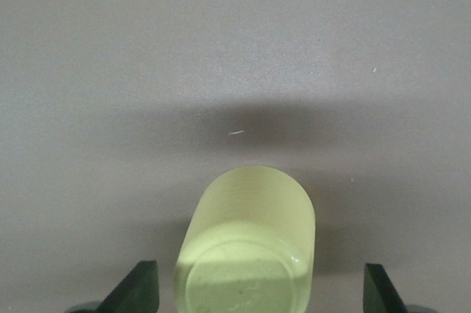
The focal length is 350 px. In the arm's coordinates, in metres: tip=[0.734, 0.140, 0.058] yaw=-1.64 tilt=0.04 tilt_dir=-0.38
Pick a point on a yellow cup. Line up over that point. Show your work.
Yellow cup: pixel (245, 256)
Going straight down, the gripper lands at: (264, 271)
Error right in the image ≈ -0.005 m
Error up in the image ≈ 0.019 m
Image right, in the arm's axes = (cos(yaw), sin(yaw)) = (cos(-1.64), sin(-1.64)) = (-0.069, -0.998)
Image up, in the arm's axes = (-sin(yaw), cos(yaw)) = (0.998, -0.069)
Move = error right × image right + error up × image up = -0.005 × (-0.069, -0.998) + 0.019 × (0.998, -0.069) = (0.019, 0.004) m
Goal = tip + move = (0.734, 0.140) + (0.019, 0.004) = (0.753, 0.144) m
Distance to move = √(0.019² + 0.004²) = 0.019 m
Already lined up (within 0.02 m)? 0.019 < 0.02, so yes
